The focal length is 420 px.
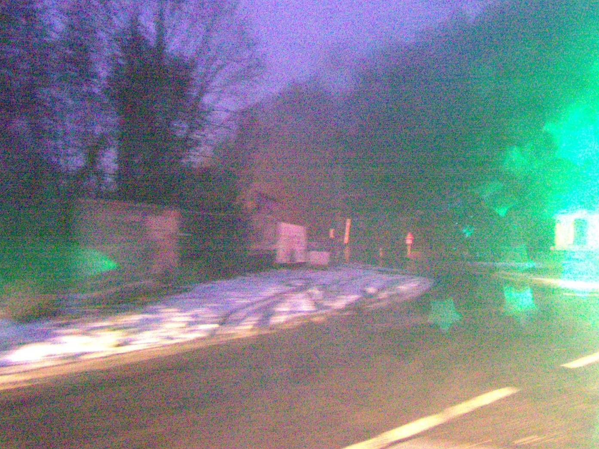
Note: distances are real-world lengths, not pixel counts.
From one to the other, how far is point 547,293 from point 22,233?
16.2 metres

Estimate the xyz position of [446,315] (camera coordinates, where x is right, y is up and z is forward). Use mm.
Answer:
(2912, -1739, 8190)

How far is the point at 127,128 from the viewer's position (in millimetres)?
12502

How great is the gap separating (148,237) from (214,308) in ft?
8.27

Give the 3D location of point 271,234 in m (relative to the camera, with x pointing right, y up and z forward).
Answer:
(-1.03, -0.37, 15.95)

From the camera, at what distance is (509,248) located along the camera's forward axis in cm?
4299

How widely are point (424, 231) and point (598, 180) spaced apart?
3384 centimetres

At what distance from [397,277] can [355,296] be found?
560 cm

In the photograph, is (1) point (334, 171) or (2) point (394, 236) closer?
(1) point (334, 171)

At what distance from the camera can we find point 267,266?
15418 millimetres

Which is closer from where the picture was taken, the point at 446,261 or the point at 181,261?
the point at 181,261

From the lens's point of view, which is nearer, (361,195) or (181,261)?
(181,261)

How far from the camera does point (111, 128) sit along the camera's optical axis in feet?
47.3

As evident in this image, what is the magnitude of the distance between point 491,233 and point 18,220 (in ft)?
140

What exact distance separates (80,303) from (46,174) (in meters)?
5.55

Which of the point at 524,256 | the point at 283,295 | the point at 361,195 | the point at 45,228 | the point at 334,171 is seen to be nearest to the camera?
the point at 283,295

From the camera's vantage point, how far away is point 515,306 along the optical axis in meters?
9.35

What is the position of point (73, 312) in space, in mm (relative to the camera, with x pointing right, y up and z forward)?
(-3518, -1320, 6706)

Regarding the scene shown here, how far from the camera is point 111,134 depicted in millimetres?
14599

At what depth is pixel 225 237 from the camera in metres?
13.6

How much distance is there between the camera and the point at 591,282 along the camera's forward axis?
50.3ft

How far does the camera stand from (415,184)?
48214 millimetres

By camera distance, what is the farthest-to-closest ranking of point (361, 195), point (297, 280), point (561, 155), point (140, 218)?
point (361, 195), point (561, 155), point (297, 280), point (140, 218)
